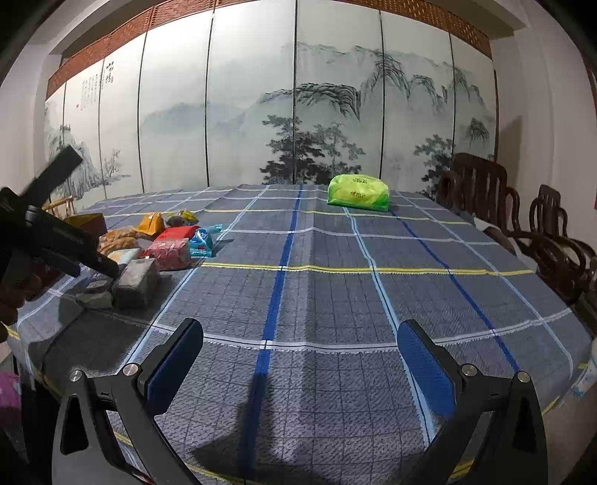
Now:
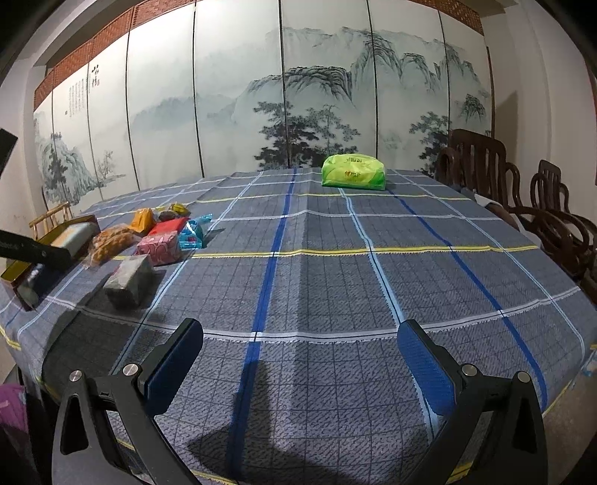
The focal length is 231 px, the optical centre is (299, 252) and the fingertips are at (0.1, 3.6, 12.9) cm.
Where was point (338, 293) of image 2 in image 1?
[343, 308]
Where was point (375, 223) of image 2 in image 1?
[378, 244]
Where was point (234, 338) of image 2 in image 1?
[245, 344]
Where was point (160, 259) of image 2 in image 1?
[170, 264]
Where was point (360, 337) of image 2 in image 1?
[363, 349]
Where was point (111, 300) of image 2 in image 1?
[120, 300]
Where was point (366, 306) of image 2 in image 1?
[368, 321]
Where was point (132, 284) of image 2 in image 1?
[142, 286]
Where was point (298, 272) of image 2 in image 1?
[306, 287]
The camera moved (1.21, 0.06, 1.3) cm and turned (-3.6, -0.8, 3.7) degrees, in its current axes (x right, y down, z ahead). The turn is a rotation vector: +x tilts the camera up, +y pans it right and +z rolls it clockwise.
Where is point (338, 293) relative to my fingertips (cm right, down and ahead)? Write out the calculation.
In image 1: (343, 308)
Lens distortion: small
Corrected for the turn = (343, 308) rotated by (3.6, 0.8, -3.7) degrees = (349, 290)
Parallax in x = 349 - 338 = 11 px
Pixels from centre = 349 - 299 = 50 px
Depth = (focal length * move right - pixels from centre * move ahead) / parallax = (231 * 1.21 - 50 * 1.3) / 11 = (279.51 - 65) / 11 = 214.51 / 11 = 19.5 cm
Right of the camera = (x - centre x) * depth / focal length = (338 - 299) * 19.5 / 231 = 3.3 cm
Down from the camera = (y - centre y) * depth / focal length = (293 - 252) * 19.5 / 231 = 3.5 cm
Offset = (right, down, depth) - fingertips = (3.3, 3.5, 19.5) - (0.1, 3.6, 12.9) = (3.2, -0.1, 6.6) cm
Between the fingers? no
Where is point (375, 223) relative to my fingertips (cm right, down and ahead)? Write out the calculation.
In image 1: (378, 244)
Lens distortion: small
Corrected for the turn = (378, 244) rotated by (3.6, 0.8, -3.7) degrees = (381, 224)
Parallax in x = 381 - 375 = 6 px, too small to triangulate
Depth ~ 30.2 cm
Right of the camera ~ 10.5 cm
Down from the camera ~ -4.0 cm
Offset = (right, down, depth) - fingertips = (10.5, -4.0, 30.2) - (0.1, 3.6, 12.9) = (10.4, -7.6, 17.3) cm
Between the fingers? no
